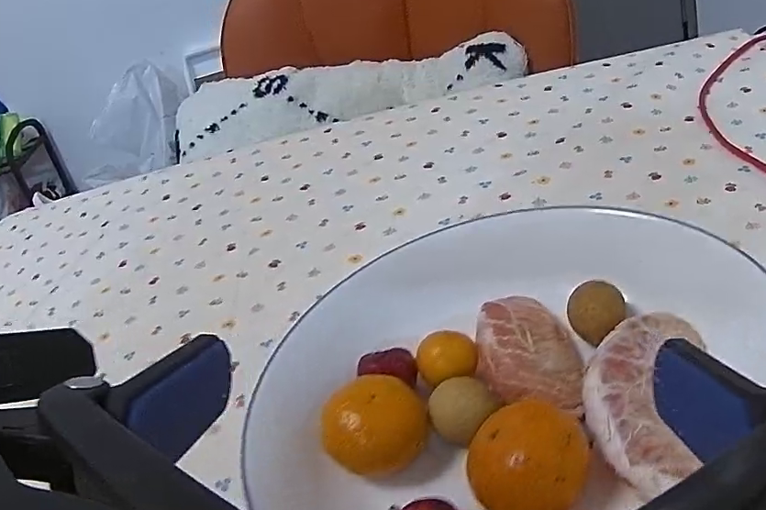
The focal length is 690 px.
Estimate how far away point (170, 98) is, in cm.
160.7
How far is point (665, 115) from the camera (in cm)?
44.1
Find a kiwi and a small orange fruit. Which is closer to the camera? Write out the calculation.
Kiwi: at (594, 308), depth ≈ 26.9 cm
Small orange fruit: at (375, 420), depth ≈ 23.1 cm
Compare the depths: 23.1 < 26.9
Closer: small orange fruit
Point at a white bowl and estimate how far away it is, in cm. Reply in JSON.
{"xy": [437, 279], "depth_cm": 30.7}
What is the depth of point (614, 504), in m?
0.207
